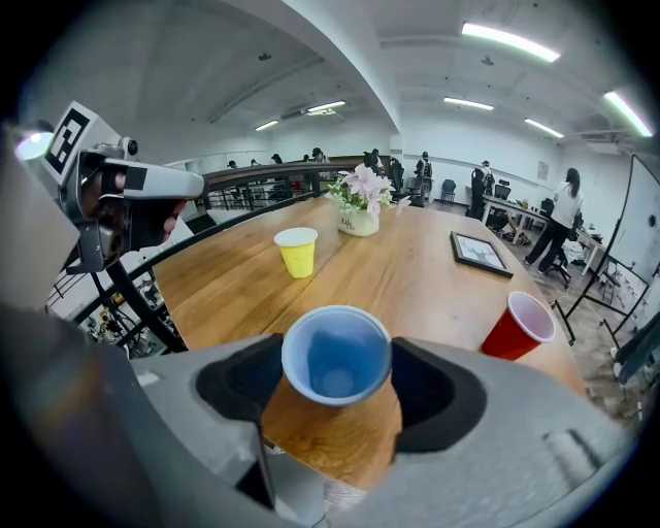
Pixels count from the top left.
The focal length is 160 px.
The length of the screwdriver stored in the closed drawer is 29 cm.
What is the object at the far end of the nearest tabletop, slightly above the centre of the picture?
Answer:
A pot of pale pink flowers
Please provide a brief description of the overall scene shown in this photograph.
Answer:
A gripper holds a blue cup above a table on which a yellow cup, a red cup, a framed picture and a pot of pale pink flowers are also visible. The table stands in a large, bright room with white walls and ceiling lights. Several people and desks can be seen in the background.
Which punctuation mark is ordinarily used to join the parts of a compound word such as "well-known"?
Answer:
A hyphen is ordinarily used to join the parts of such a compound word.
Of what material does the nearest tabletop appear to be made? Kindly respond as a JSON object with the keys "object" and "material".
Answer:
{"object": "tabletop", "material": "wood"}
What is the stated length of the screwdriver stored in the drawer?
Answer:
The stated length of the screwdriver is 29 cm.
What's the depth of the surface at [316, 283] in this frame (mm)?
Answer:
278 mm.
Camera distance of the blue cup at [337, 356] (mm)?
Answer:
110 mm.
